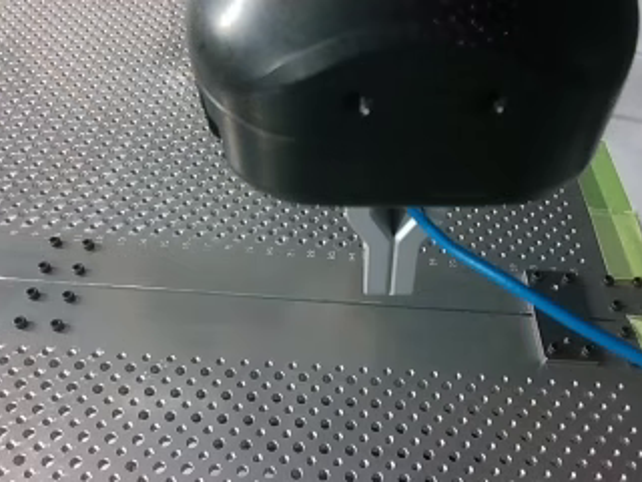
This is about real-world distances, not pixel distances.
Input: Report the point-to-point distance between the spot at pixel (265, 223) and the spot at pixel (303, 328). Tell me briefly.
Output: Estimated: 5.1 inches.
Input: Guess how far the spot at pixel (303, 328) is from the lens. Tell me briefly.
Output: About 20.9 inches from the camera.
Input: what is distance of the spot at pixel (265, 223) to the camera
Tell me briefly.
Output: The camera is 24.1 inches from the spot at pixel (265, 223).
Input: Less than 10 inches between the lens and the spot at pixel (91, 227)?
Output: no
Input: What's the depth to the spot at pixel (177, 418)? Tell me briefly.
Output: Around 18.5 inches.
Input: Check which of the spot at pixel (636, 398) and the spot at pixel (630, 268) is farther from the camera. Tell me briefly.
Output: Looks like the spot at pixel (630, 268).
